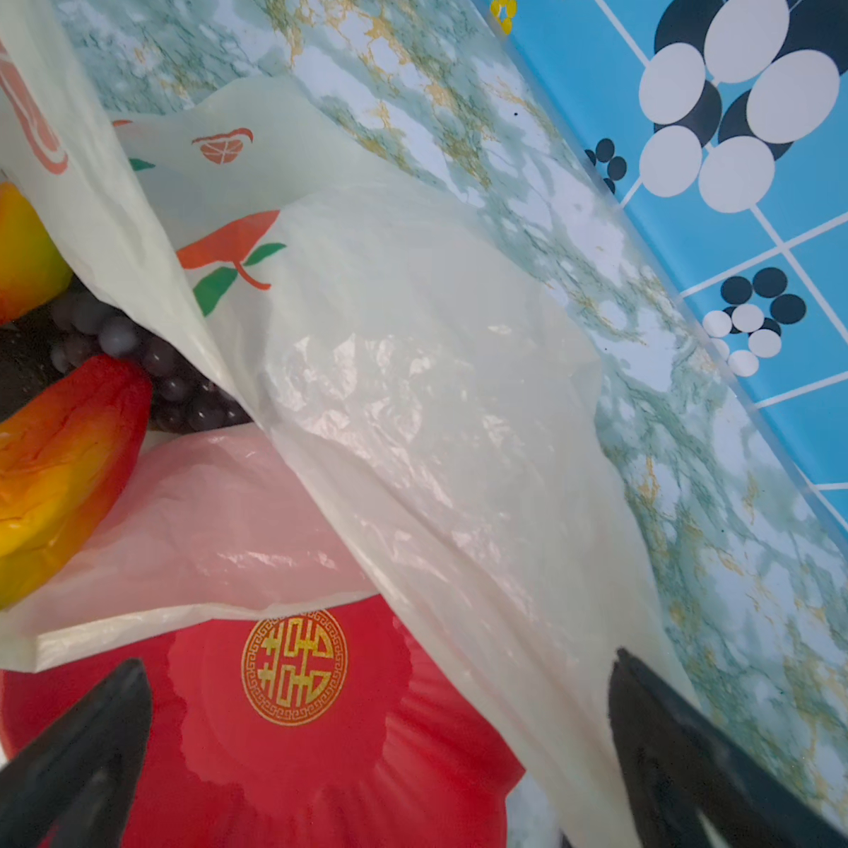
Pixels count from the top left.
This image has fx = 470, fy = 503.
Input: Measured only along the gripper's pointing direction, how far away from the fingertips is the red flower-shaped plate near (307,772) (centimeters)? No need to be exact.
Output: approx. 9 centimeters
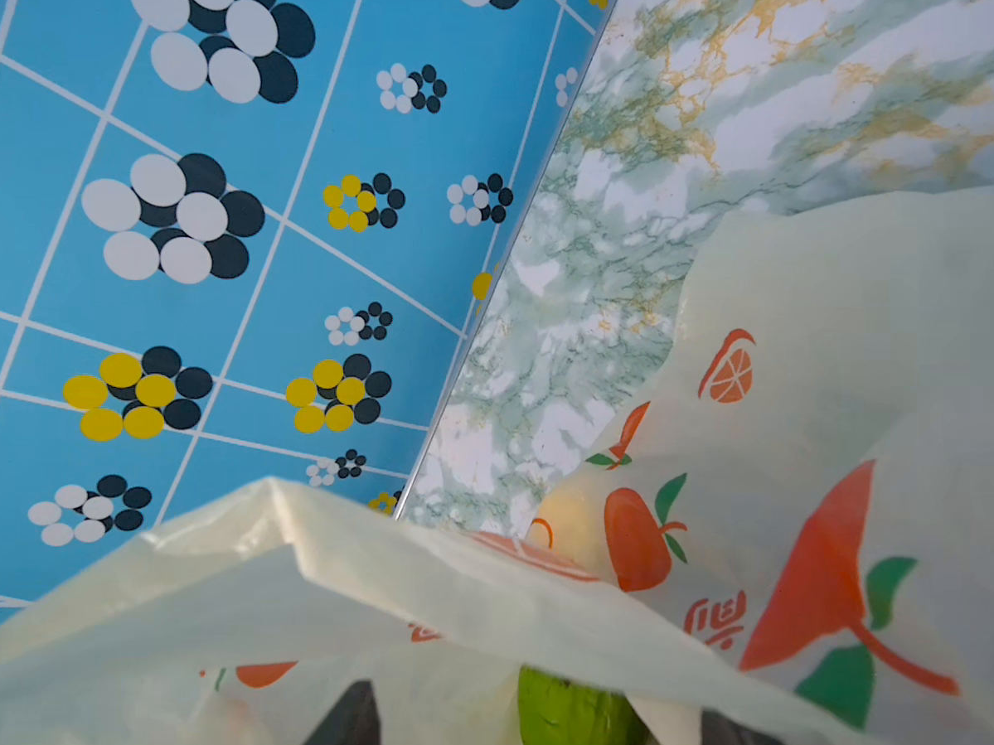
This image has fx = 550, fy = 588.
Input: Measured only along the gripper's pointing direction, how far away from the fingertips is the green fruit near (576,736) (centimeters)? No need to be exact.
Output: approx. 10 centimeters
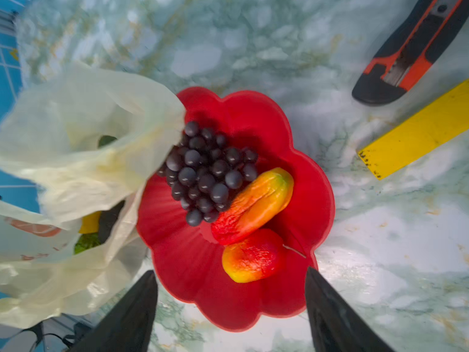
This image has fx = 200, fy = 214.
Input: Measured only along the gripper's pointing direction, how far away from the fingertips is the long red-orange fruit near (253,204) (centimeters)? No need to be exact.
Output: approx. 11 centimeters
